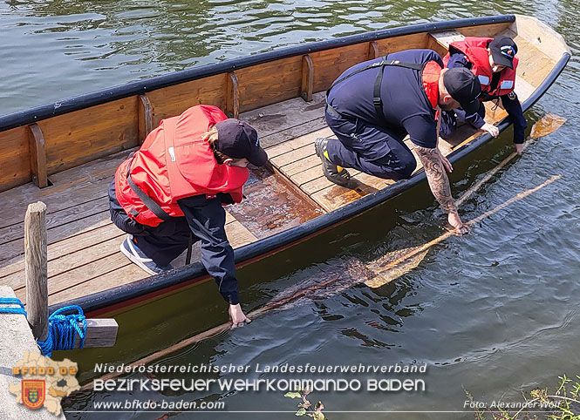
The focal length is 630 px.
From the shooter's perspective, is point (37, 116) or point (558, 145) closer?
point (37, 116)

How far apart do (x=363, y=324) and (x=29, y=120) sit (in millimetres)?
3366

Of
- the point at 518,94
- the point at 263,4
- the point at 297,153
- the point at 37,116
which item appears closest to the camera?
the point at 37,116

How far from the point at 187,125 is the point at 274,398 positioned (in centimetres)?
224

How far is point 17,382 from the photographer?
10.3 feet

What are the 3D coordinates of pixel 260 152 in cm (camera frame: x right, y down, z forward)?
(-19, -38, 411)

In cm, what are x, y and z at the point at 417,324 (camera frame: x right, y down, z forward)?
(116, 105, 575)

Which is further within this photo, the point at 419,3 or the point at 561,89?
the point at 419,3

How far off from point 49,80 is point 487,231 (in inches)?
262

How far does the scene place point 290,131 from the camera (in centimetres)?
707

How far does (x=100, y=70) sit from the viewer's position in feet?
32.1

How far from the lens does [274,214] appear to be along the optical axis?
595cm

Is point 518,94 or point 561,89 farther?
point 561,89

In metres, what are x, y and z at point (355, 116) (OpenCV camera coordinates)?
(0.60, -0.86, 5.81)

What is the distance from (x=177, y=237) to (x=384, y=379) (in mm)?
2087

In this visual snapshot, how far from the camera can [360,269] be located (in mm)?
6109

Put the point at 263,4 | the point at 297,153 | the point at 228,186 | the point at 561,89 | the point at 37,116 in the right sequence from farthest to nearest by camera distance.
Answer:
1. the point at 263,4
2. the point at 561,89
3. the point at 297,153
4. the point at 37,116
5. the point at 228,186

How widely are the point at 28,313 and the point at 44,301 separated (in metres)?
0.12

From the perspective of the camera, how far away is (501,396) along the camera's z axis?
5.18 meters

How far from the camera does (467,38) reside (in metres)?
6.82

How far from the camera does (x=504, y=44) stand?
6.53 metres

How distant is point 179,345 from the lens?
16.9 ft

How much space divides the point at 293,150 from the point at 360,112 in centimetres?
123
